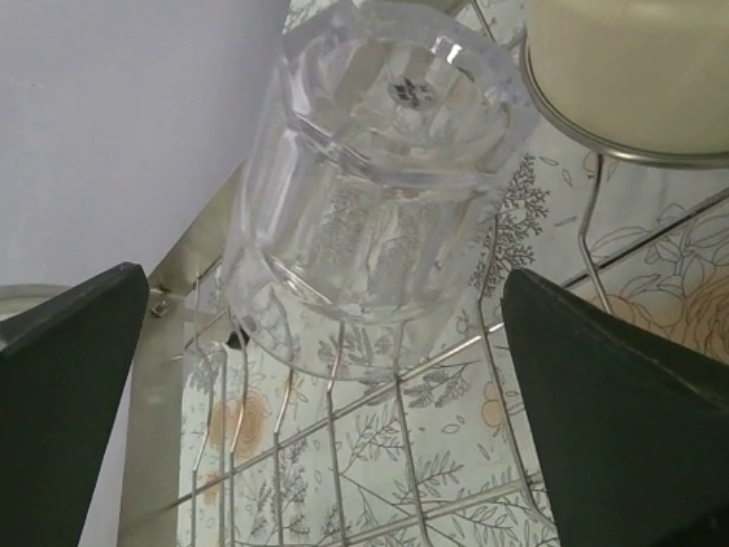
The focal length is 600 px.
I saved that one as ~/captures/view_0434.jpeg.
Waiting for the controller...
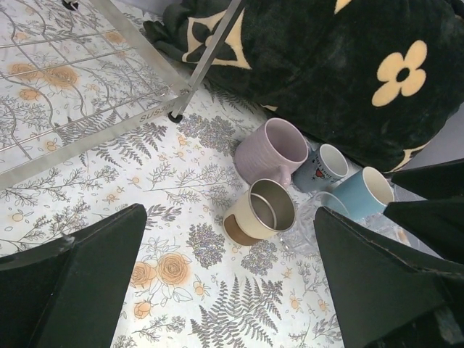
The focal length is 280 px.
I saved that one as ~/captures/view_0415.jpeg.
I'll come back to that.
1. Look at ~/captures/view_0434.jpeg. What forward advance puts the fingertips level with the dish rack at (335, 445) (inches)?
around 0.6 inches
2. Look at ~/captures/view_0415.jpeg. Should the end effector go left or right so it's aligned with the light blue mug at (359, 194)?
right
